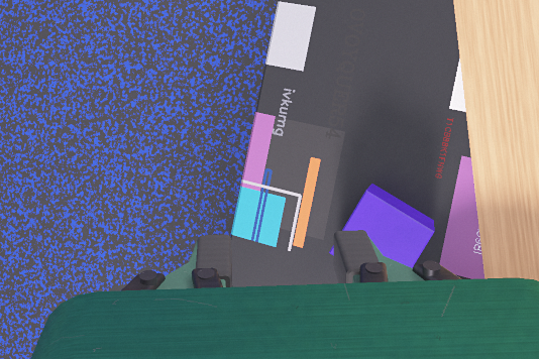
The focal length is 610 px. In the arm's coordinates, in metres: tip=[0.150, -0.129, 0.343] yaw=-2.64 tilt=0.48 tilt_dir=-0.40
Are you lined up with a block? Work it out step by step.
Block: pixel (392, 225)
Going straight down, the gripper lands at: (373, 171)
Offset right in the picture ≈ 0.014 m
Offset up in the picture ≈ -0.034 m
Picture right, in the arm's axes = (cos(yaw), sin(yaw)) = (cos(-2.64), sin(-2.64)) = (-0.877, -0.481)
Picture up, in the arm's axes = (-sin(yaw), cos(yaw)) = (0.481, -0.877)
Move = offset right × picture right + offset up × picture up = 0.014 × (-0.877, -0.481) + (-0.034) × (0.481, -0.877) = (-0.029, 0.023) m
Goal = tip + move = (0.150, -0.129) + (-0.029, 0.023) = (0.121, -0.106) m
Distance to move = √((-0.029)² + 0.023²) = 0.037 m
Lined up (within 0.02 m)? 0.037 ≥ 0.02, so no
